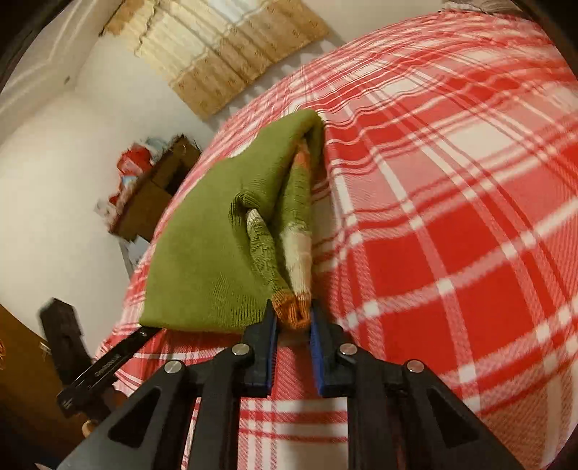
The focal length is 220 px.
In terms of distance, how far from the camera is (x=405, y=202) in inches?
4.58

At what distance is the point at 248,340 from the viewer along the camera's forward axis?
84 millimetres

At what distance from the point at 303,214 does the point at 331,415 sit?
0.11 m

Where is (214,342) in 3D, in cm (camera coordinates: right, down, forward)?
(-6.0, 7.4, 15.8)

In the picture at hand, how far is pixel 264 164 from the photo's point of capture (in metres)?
0.17

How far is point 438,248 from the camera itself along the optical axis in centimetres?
9.0

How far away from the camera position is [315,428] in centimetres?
7.8

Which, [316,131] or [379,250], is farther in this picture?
[316,131]

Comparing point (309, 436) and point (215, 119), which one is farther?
point (215, 119)

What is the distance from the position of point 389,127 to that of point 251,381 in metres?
0.21

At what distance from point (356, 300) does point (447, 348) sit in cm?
5.1

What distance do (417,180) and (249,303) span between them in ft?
0.42

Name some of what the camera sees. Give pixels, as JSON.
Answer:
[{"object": "garment", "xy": [216, 253]}]

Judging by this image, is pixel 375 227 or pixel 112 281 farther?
pixel 112 281

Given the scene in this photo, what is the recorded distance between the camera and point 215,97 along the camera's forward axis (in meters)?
1.65

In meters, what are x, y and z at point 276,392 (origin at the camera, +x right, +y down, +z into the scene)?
(-0.007, 0.076, 0.100)

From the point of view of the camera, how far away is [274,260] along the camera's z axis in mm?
123

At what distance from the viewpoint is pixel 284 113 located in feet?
1.30
